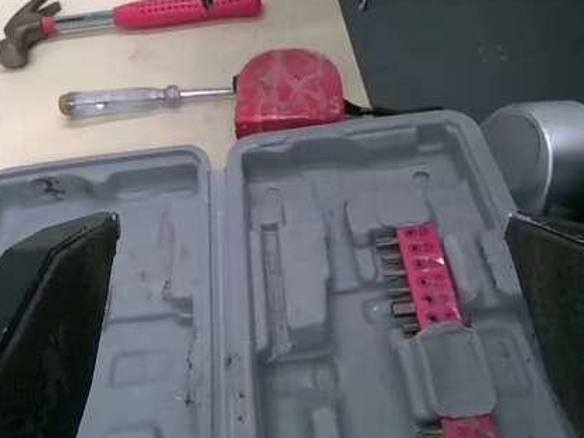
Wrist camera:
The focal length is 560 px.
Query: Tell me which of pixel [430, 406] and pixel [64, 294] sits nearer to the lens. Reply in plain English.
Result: Pixel [64, 294] is the nearer one.
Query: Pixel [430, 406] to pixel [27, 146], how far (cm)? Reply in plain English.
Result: That's roughly 25.7 centimeters.
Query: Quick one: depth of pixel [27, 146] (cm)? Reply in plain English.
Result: Looks like 31.4 centimeters.
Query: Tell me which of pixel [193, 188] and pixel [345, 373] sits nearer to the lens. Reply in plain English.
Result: Pixel [345, 373] sits closer.
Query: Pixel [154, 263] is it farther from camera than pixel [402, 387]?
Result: yep
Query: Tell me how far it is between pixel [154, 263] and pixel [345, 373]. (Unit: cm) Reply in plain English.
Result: Straight line: 9.5 centimeters.
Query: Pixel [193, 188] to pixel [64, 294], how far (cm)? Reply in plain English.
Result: They're about 20.3 centimeters apart.
